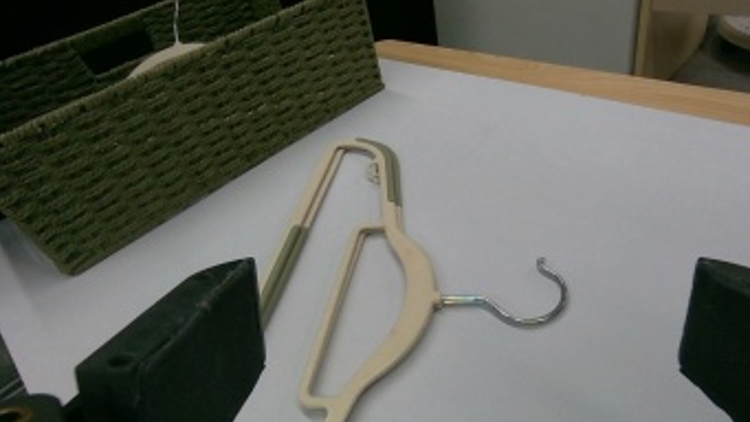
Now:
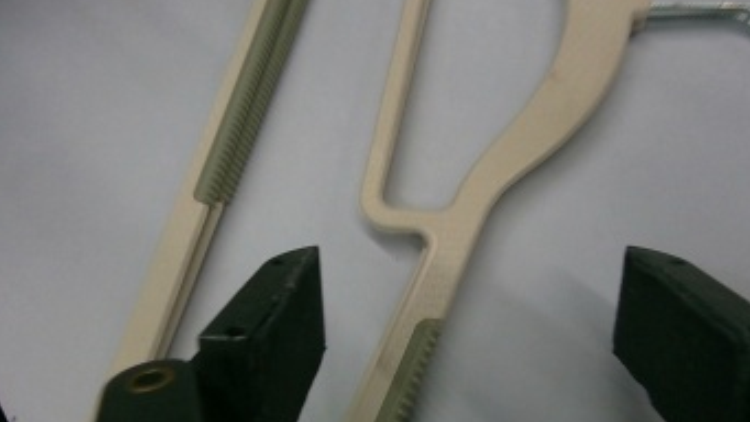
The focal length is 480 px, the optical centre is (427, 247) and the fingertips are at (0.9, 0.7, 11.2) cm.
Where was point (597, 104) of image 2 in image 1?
[412, 345]
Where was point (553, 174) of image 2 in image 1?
[390, 381]
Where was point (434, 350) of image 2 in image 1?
out of view
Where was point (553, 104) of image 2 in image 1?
[392, 345]
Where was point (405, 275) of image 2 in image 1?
out of view
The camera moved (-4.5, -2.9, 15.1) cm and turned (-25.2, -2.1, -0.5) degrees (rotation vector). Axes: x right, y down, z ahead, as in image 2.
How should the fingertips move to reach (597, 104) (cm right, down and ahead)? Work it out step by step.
In image 1: (412, 345)
Lens distortion: small
Corrected for the turn = (412, 345) rotated by (25.2, 2.1, 0.5) degrees = (430, 130)
Shift in x = 430 - 597 = -167 px
Pixels from centre = 430 - 427 = 3 px
Depth = (focal length × move right - pixels from centre × move ahead) / shift = (480 × (-4.5) - 3 × 15.1) / (-167) = (-2160 - 45.3) / (-167) = -2205.3 / (-167) = 13.2 cm
Right of the camera = (x - centre x) × depth / focal length = (597 - 427) × 13.2 / 480 = 4.7 cm
Down from the camera = (y - centre y) × depth / focal length = (104 - 247) × 13.2 / 480 = -3.9 cm
From the fingertips = (right, down, depth) - fingertips = (4.7, -3.9, 13.2) - (0.9, 0.7, 11.2) = (3.8, -4.6, 2.0) cm
Between the fingers? no
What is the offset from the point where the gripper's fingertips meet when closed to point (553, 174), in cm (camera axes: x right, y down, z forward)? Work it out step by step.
In image 1: (390, 381)
Lens distortion: small
Corrected for the turn = (390, 381) rotated by (25.2, 2.1, 0.5) degrees = (408, 165)
Shift in x = 408 - 553 = -145 px
Pixels from centre = 408 - 427 = -19 px
Depth = (focal length × move right - pixels from centre × move ahead) / shift = (480 × (-4.5) - (-19) × 15.1) / (-145) = (-2160 - (-286.9)) / (-145) = -1873.1 / (-145) = 12.9 cm
Right of the camera = (x - centre x) × depth / focal length = (553 - 427) × 12.9 / 480 = 3.4 cm
Down from the camera = (y - centre y) × depth / focal length = (174 - 247) × 12.9 / 480 = -2.0 cm
From the fingertips = (right, down, depth) - fingertips = (3.4, -2.0, 12.9) - (0.9, 0.7, 11.2) = (2.5, -2.7, 1.7) cm
Between the fingers? no
